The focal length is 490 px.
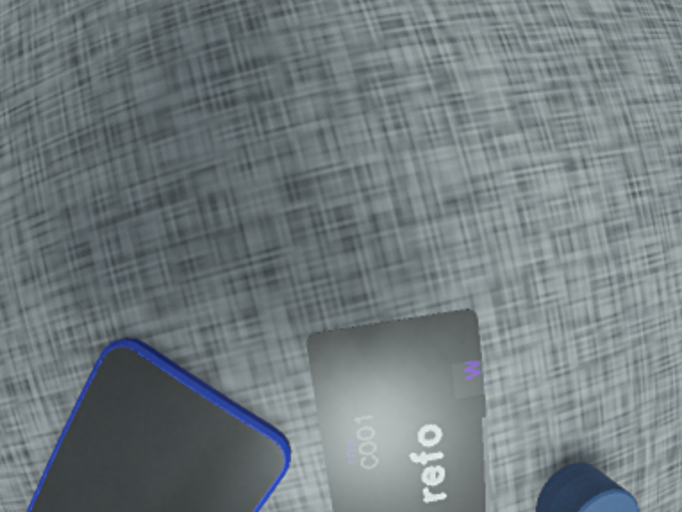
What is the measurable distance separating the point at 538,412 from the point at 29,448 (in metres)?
0.179

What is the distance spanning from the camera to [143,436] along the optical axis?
13.5 cm

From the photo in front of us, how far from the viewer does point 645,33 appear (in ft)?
0.514

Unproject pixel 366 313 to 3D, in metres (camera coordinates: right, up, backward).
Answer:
(0.008, -0.017, -0.148)

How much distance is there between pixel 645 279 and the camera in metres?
0.153

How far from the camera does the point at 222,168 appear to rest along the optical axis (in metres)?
0.146

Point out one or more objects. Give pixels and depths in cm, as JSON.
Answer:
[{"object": "phone", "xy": [143, 505], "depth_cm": 13.4}, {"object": "card", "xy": [404, 437], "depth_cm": 14.6}]

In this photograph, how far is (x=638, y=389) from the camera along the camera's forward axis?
152mm

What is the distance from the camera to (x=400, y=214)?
0.489ft

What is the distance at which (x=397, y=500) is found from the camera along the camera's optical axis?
14.6 cm

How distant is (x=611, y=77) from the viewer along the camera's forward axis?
0.155 metres

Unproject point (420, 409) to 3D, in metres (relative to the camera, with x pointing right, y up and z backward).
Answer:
(0.025, -0.047, -0.147)
